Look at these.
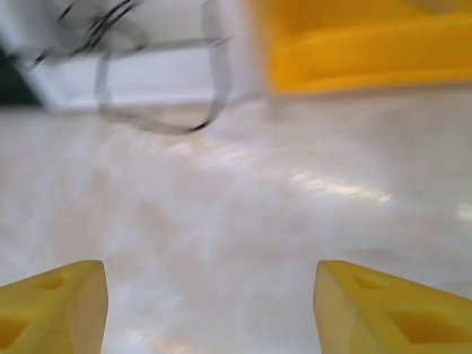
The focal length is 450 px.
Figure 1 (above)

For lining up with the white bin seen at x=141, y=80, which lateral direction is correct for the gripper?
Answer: left
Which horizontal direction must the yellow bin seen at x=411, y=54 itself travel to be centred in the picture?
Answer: left
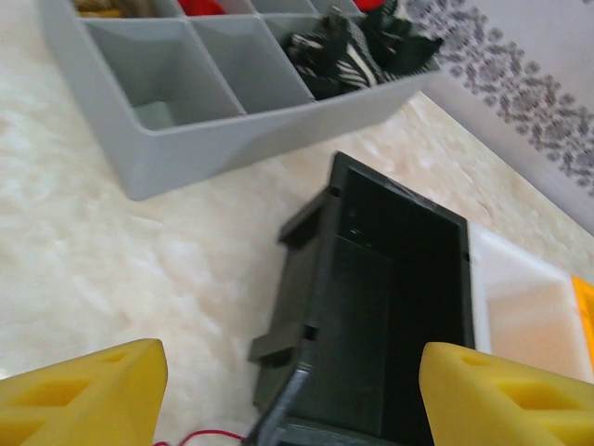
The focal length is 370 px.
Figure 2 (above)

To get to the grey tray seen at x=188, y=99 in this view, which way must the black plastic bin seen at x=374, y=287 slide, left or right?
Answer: left
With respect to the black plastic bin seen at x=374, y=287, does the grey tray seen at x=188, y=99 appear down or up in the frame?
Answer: up
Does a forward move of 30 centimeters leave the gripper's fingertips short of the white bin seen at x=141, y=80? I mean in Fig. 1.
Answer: no
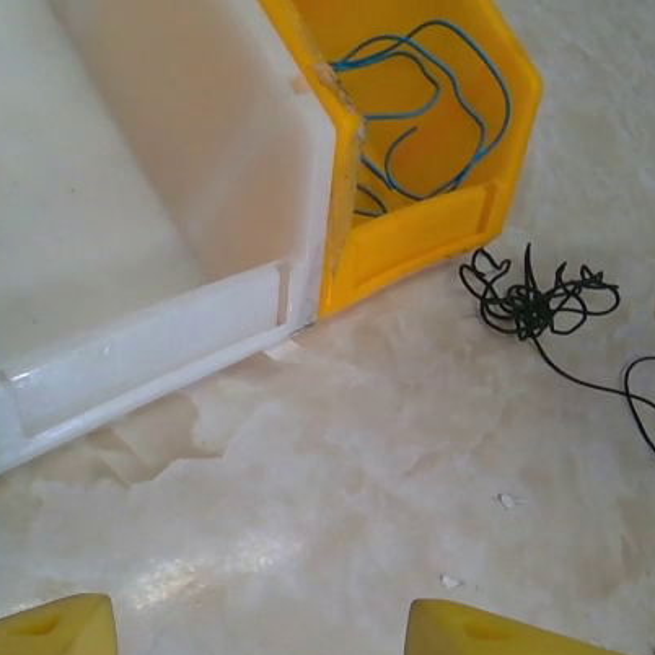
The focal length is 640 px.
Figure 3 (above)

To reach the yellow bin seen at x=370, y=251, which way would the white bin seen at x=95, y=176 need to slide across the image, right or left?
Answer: right
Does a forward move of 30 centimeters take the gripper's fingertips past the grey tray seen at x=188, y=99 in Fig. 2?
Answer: yes
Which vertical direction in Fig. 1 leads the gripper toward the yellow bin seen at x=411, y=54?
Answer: up
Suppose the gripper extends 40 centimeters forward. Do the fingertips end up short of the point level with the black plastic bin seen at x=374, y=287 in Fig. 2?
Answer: no
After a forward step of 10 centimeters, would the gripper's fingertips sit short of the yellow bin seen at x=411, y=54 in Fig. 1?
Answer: no
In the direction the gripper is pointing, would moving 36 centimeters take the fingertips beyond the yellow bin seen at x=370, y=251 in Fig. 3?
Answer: yes
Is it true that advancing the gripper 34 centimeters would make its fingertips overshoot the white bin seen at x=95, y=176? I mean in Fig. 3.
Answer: yes
